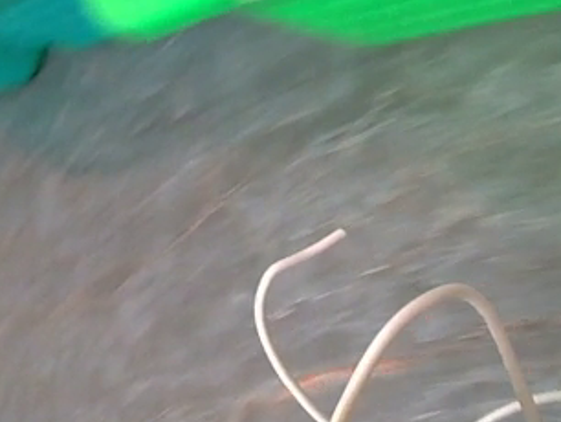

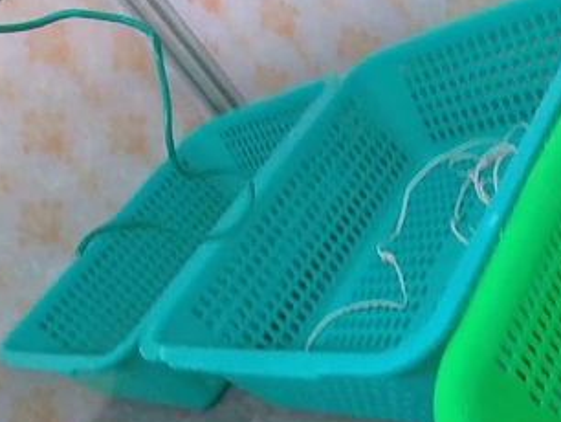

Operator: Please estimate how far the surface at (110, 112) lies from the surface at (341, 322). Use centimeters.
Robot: roughly 39.8 cm
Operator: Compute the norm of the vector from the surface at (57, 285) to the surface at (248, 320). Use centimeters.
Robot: roughly 27.5 cm
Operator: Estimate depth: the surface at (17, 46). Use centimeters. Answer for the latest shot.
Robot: roughly 75.0 cm
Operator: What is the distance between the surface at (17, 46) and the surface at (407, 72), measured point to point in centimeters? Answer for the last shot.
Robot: roughly 39.9 cm
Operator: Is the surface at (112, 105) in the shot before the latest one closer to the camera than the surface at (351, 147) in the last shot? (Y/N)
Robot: Y
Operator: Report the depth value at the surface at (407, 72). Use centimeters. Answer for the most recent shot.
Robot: roughly 63.1 cm
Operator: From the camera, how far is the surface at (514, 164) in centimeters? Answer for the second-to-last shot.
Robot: roughly 20.8 cm
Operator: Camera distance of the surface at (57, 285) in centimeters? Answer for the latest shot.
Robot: roughly 72.5 cm
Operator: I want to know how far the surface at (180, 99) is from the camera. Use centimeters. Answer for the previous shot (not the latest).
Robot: roughly 37.2 cm
